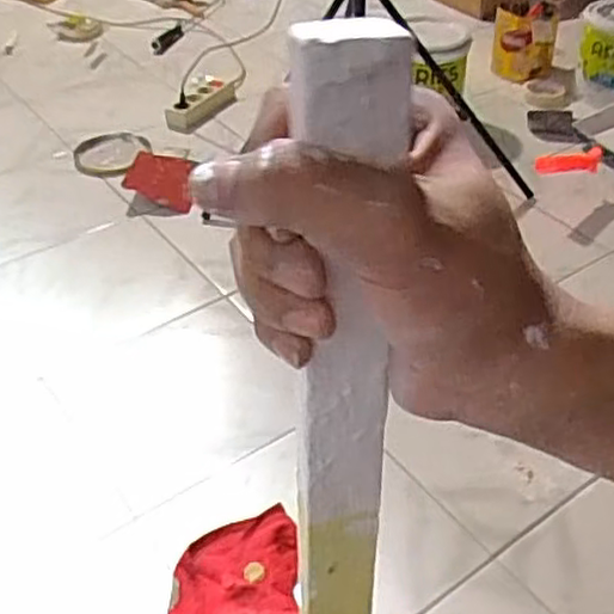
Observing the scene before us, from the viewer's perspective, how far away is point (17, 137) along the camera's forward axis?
71.88 inches

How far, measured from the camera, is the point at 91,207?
1.500 metres

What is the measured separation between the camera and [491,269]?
0.764 ft

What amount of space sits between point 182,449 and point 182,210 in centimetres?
55.9

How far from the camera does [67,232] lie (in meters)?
1.441

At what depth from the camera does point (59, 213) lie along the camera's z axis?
1.464 meters

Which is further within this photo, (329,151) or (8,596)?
(8,596)

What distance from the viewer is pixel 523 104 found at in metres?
1.791

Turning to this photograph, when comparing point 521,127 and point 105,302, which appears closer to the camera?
point 105,302

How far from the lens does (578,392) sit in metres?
0.254

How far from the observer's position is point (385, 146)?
0.235 m

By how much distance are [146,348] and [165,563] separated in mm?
377

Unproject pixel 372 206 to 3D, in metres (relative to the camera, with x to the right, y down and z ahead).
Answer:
(0.018, -0.027, 0.216)

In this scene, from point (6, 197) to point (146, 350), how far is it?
473mm

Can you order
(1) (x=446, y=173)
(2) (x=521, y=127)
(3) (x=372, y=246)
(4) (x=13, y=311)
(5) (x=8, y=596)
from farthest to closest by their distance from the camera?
(2) (x=521, y=127) > (4) (x=13, y=311) > (5) (x=8, y=596) > (1) (x=446, y=173) > (3) (x=372, y=246)

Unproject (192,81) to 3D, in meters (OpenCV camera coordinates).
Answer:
(-0.258, -0.513, 1.842)

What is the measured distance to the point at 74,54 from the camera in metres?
2.060

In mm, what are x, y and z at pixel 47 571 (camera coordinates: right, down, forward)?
(-290, 296, 926)

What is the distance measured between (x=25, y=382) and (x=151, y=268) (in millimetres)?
293

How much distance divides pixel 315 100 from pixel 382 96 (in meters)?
0.019

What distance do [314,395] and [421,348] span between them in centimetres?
6.1

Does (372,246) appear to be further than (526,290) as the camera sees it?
No

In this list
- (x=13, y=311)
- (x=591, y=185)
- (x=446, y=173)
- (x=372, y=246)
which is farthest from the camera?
(x=591, y=185)
